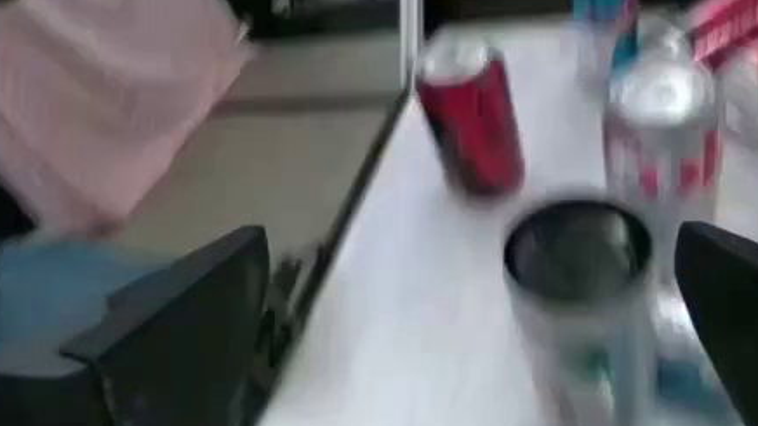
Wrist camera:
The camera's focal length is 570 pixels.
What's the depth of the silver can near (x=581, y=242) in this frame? 8.4 inches
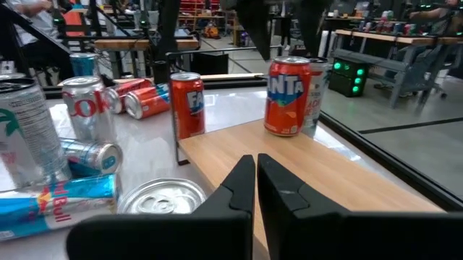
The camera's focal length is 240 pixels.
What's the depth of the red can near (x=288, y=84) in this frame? 13.7 inches
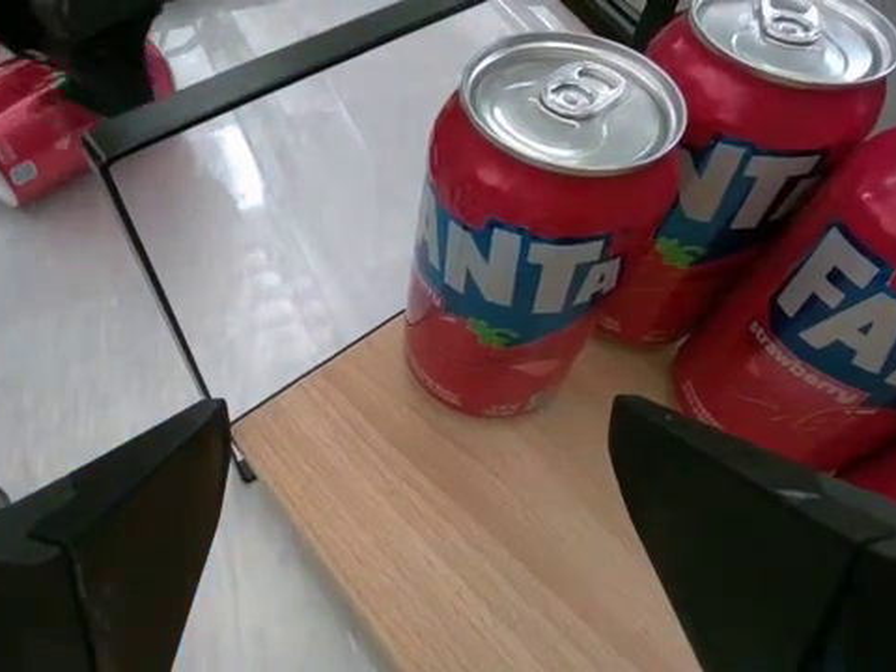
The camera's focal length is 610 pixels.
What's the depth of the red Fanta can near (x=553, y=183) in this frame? 5.6 inches
